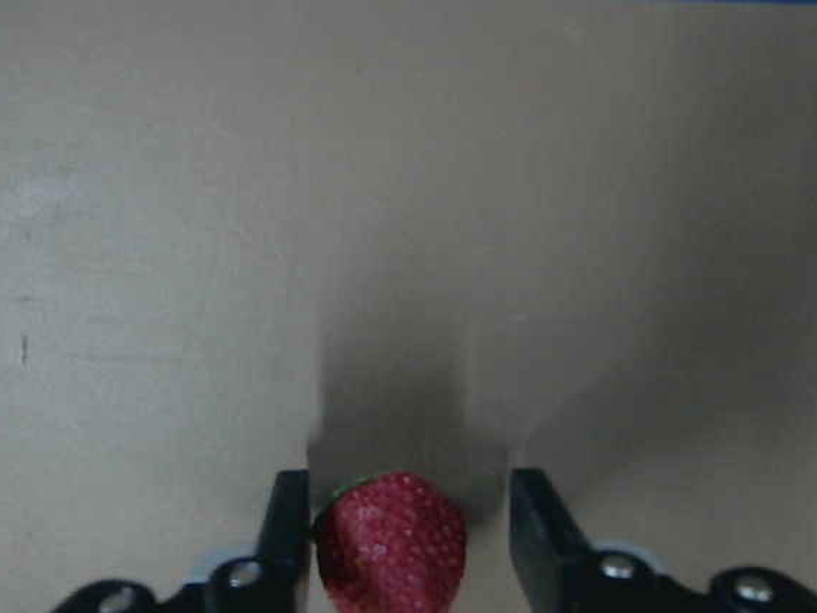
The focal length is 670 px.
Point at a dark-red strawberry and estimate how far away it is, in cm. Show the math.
Location: (389, 537)
Endpoints: (317, 542), (466, 542)
Size in the image = 466 - 317 = 149 px
True size ~ 3.1 cm
Depth = focal length * true size / size in the image = 670 * 3.1 / 149 = 13.9 cm
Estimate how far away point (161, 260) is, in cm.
14.9
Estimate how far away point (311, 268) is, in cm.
14.8
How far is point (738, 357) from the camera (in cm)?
14.9
